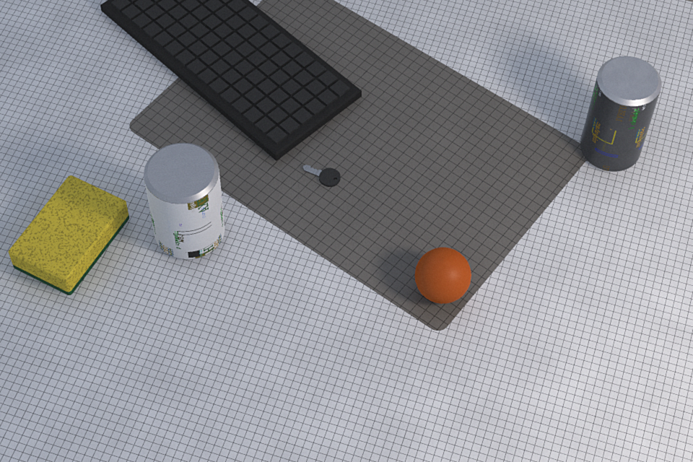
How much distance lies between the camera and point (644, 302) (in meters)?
1.427

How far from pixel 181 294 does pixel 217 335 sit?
62mm

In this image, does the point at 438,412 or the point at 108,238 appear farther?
the point at 108,238

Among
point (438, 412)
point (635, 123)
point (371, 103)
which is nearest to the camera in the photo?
point (438, 412)

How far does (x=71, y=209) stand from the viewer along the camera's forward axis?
1.442m

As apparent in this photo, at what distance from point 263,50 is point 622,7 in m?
0.430

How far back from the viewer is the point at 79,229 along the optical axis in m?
1.429

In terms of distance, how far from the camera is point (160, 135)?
1.535 m

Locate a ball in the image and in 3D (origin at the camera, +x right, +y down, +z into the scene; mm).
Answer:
[442,275], at (95, 44, 1379)

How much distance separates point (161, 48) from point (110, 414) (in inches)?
17.78

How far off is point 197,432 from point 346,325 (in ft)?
0.612

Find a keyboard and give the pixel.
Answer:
[240, 66]

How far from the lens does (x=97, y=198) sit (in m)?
1.451

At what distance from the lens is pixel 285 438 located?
4.389 ft

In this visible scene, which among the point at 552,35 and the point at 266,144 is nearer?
the point at 266,144

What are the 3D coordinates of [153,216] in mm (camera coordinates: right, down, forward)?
(-194, -15, 1405)

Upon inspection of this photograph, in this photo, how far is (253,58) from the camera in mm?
1576

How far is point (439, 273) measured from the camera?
1.379 metres

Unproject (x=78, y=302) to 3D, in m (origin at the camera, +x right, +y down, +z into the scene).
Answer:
(-0.272, 0.073, 1.417)
